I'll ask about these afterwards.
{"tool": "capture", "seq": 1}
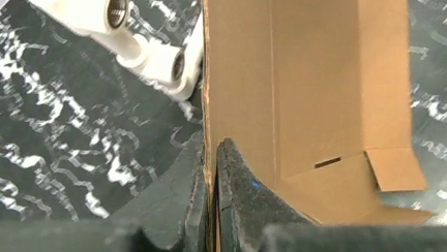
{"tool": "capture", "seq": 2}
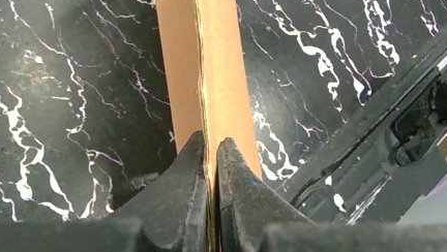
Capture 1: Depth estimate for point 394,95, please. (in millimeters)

Roughly 523 mm.

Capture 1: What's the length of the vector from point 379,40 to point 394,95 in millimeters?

My estimate is 67 mm.

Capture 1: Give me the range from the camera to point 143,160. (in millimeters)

It's roughly 605 mm from the lens.

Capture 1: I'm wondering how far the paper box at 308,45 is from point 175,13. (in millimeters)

They're about 281 mm apart.

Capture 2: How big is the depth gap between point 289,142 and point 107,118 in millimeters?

Point 289,142 sits 86 mm further back.

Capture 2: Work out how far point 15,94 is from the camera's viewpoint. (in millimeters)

Roughly 444 mm from the viewpoint.

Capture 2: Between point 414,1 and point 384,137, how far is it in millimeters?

Around 214 mm.

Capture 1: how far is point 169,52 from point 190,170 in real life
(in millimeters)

About 360 mm, straight-line.

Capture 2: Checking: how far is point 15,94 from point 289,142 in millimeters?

The distance is about 319 mm.

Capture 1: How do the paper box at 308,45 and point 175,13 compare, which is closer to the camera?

I'd say the paper box at 308,45.

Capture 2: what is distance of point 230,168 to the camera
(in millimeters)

Approximately 110 mm.

